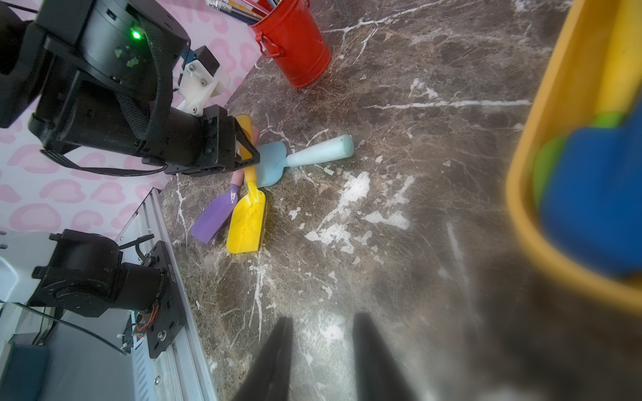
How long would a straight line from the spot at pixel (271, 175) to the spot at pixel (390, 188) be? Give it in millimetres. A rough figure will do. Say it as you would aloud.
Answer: one hundred eighty-four millimetres
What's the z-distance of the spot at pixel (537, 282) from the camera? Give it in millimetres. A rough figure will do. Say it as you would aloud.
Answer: one hundred fifty-seven millimetres
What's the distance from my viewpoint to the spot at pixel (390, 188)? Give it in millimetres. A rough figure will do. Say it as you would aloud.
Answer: two hundred forty-three millimetres
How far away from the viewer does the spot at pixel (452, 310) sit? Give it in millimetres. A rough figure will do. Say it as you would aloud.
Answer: one hundred seventy-five millimetres
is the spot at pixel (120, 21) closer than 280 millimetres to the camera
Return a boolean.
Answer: true
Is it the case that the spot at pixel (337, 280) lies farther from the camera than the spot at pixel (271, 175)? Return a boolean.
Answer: false
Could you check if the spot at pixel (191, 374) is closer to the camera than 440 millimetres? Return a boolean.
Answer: true
